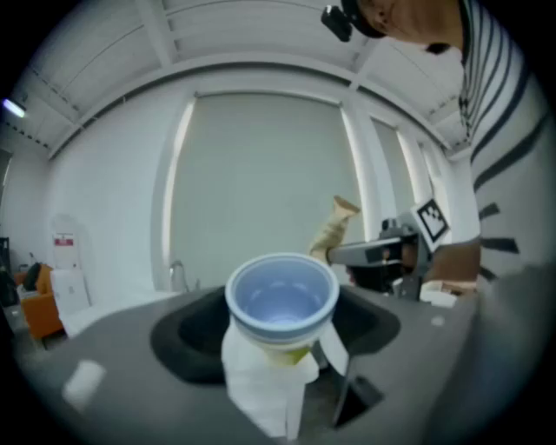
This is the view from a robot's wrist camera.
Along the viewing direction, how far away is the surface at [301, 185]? 93.5 centimetres
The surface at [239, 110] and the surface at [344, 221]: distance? 132.1 centimetres
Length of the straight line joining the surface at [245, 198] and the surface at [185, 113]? 99.1 centimetres
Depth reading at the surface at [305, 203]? 92.3 centimetres
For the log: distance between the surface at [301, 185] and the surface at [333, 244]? 81.9 centimetres
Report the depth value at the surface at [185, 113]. 79.9 centimetres
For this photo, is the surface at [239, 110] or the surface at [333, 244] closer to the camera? the surface at [333, 244]
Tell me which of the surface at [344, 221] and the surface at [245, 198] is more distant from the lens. the surface at [245, 198]
